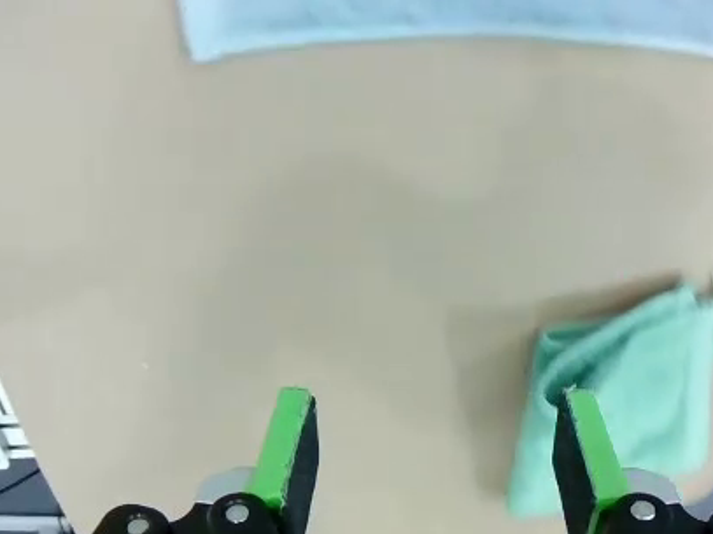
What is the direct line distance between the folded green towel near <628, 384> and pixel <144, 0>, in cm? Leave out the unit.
38.7
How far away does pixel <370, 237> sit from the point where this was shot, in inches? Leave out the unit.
13.8
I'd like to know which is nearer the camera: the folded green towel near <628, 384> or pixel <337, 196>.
pixel <337, 196>
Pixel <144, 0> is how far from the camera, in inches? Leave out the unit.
10.6
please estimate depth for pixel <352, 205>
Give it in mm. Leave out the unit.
338
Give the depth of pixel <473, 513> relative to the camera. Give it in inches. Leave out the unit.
19.4
